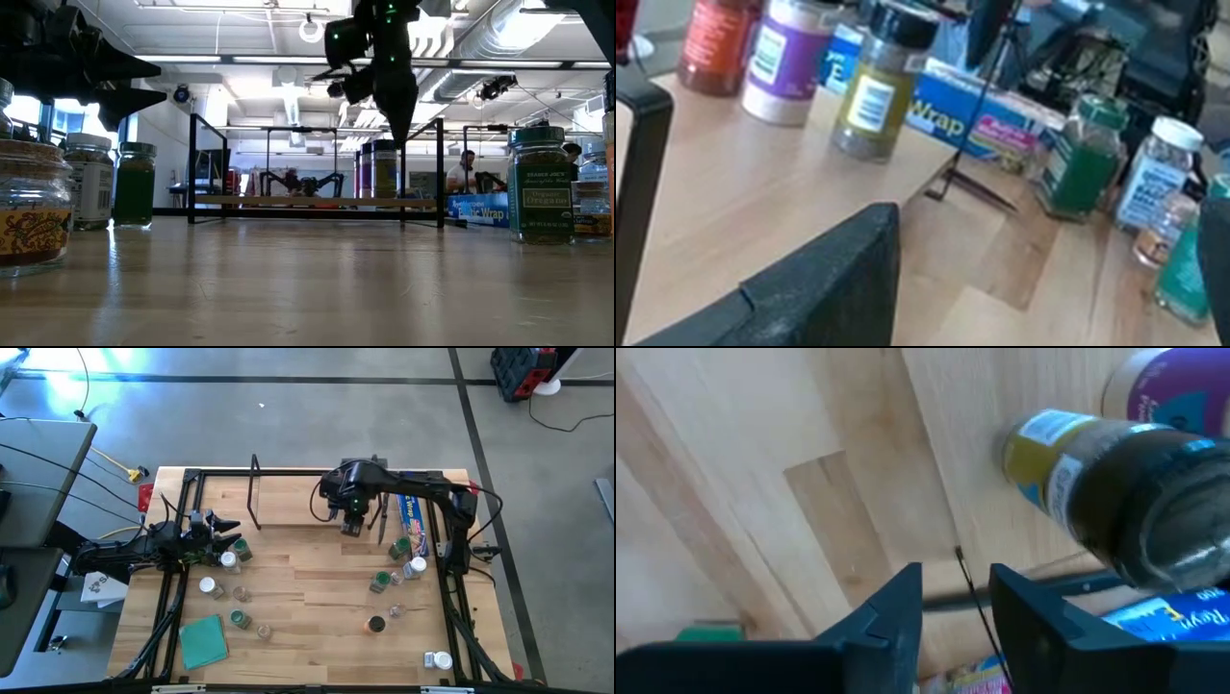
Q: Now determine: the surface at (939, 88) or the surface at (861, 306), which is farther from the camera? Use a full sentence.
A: Looking at the surface at (939, 88) and the surface at (861, 306), the one further back is the surface at (939, 88).
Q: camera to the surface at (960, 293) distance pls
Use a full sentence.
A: The estimated depth of the surface at (960, 293) from the camera is 458 mm.
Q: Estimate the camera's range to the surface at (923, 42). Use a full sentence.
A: The surface at (923, 42) is at a depth of 453 mm.
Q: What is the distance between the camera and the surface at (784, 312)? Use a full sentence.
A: The distance between the lens and the surface at (784, 312) is 71 mm.
